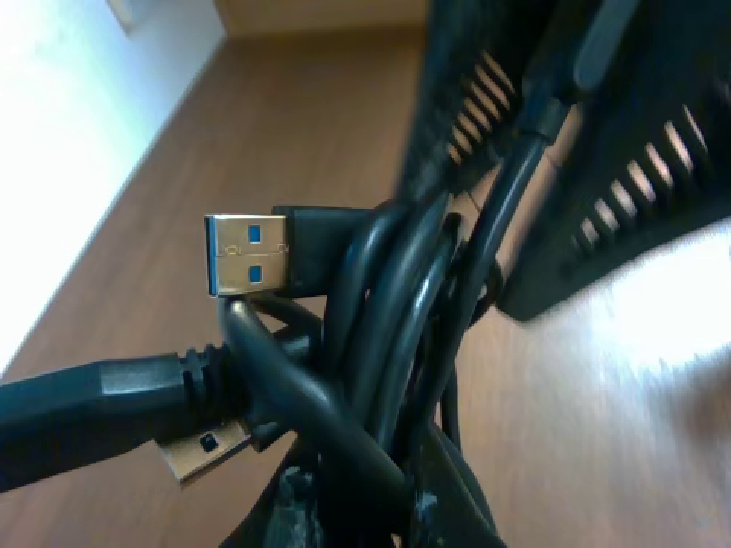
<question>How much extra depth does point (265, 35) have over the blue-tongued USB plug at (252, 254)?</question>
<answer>roughly 31.8 inches</answer>
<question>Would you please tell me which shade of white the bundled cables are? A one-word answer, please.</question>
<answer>Black</answer>
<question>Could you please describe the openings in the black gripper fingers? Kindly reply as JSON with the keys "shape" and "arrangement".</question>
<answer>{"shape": "narrow slots", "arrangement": "in a row"}</answer>
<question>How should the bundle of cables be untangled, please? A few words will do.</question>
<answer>Gently loosen the loops without yanking.</answer>
